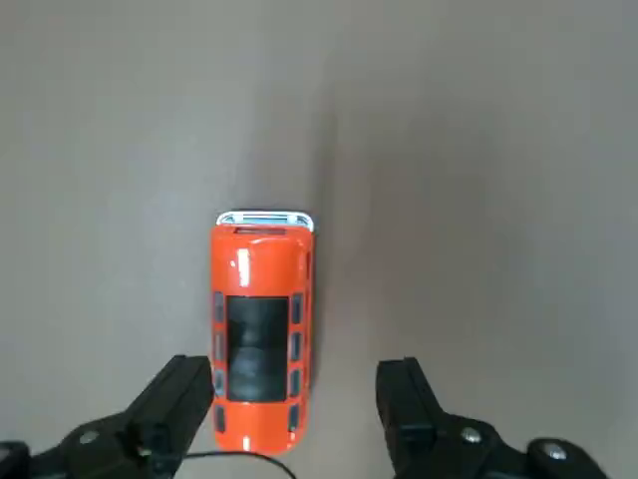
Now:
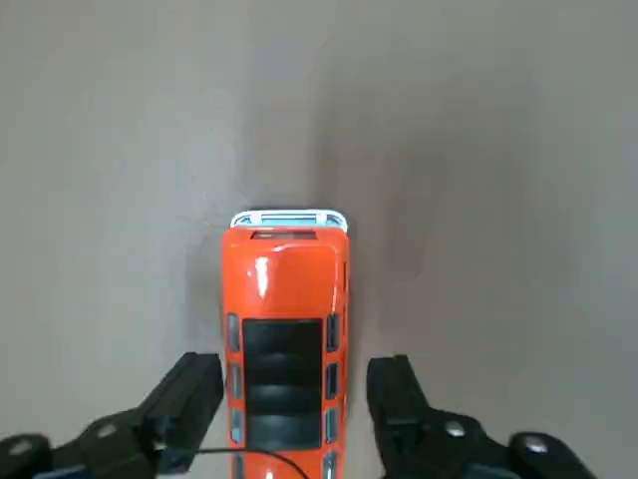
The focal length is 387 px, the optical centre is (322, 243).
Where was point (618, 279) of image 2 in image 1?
[535, 275]
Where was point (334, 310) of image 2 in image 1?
[298, 292]
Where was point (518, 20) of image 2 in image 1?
[455, 64]
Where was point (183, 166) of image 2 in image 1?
[179, 173]
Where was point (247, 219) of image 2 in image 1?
[231, 217]
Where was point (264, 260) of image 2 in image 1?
[244, 251]
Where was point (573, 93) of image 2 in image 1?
[499, 123]
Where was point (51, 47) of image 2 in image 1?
[71, 71]
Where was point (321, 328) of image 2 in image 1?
[288, 305]
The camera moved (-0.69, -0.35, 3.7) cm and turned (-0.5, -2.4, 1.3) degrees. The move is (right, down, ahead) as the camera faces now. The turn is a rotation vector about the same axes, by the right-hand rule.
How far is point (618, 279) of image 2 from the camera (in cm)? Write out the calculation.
In image 1: (535, 275)
Lens distortion: small
Corrected for the turn = (535, 275) rotated by (0.5, 2.4, -1.3) degrees = (557, 267)
Parallax in x = 557 - 618 = -61 px
Pixels from centre = 557 - 322 = 235 px
Depth = (focal length * move right - pixels from centre * move ahead) / parallax = (387 * (-0.69) - 235 * 3.7) / (-61) = (-267.03 - 869.5) / (-61) = -1136.53 / (-61) = 18.6 cm
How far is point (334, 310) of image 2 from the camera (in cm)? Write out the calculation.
In image 1: (298, 292)
Lens distortion: small
Corrected for the turn = (298, 292) rotated by (0.5, 2.4, -1.3) degrees = (315, 289)
Parallax in y = 289 - 310 = -21 px
Pixels from centre = 289 - 243 = 46 px
Depth = (focal length * move down - pixels from centre * move ahead) / parallax = (387 * (-0.35) - 46 * 3.7) / (-21) = (-135.45 - 170.2) / (-21) = -305.65 / (-21) = 14.6 cm
